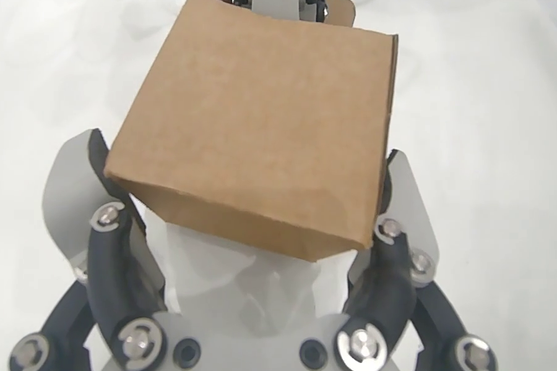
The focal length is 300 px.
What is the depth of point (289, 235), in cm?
9.3
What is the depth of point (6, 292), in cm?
14.0
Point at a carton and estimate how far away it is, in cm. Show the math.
Pixel: (258, 135)
Endpoints: (133, 102), (383, 155)
Span in pixels = √((383 - 133)² + (155 - 102)²) = 256 px
Physical span ≈ 8.1 cm
Distance = focal length · physical span / span in pixels = 300 · 8.1 / 256 = 9.5 cm
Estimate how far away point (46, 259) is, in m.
0.15
